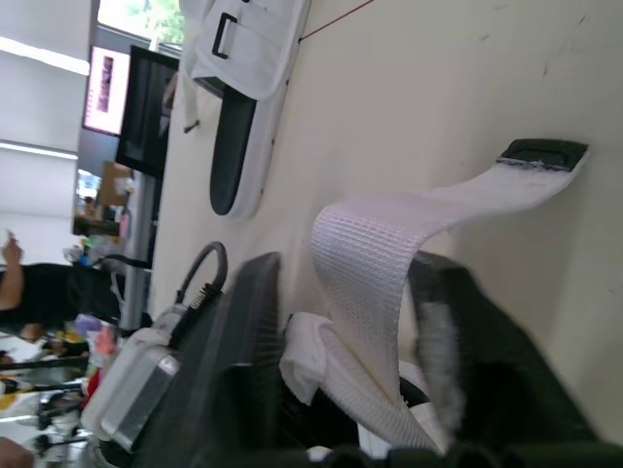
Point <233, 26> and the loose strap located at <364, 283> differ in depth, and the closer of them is the loose strap located at <364, 283>.
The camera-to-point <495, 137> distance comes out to 14.4 cm.
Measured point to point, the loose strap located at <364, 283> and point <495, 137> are 9.8 cm apart.
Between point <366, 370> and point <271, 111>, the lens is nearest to point <366, 370>.
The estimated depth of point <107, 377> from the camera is 16.3 cm.
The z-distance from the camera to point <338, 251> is 9.0 cm.
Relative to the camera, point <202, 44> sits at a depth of 32.7 cm.
